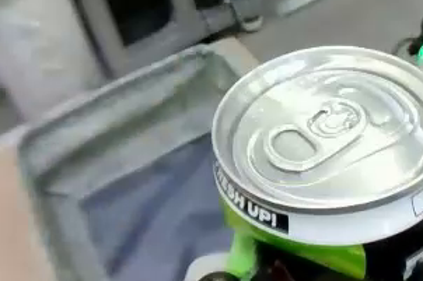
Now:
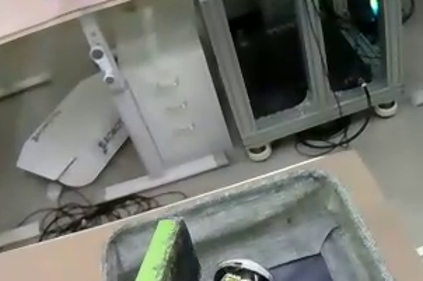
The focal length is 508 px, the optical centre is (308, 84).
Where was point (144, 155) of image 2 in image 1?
[19, 102]
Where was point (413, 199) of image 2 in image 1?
hidden
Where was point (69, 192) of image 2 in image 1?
out of view
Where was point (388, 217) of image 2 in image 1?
hidden
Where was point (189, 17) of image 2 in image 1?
out of view
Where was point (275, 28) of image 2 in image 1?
out of view
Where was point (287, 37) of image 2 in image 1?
out of view
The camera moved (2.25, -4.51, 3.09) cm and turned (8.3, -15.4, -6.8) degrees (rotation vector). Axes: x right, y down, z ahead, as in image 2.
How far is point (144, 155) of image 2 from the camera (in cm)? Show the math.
In image 1: (19, 102)
Lens distortion: too large to triangulate
Estimated depth ≈ 171.0 cm
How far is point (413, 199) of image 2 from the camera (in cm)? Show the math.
In image 1: hidden, so can't triangulate
Estimated depth ≈ 156.6 cm
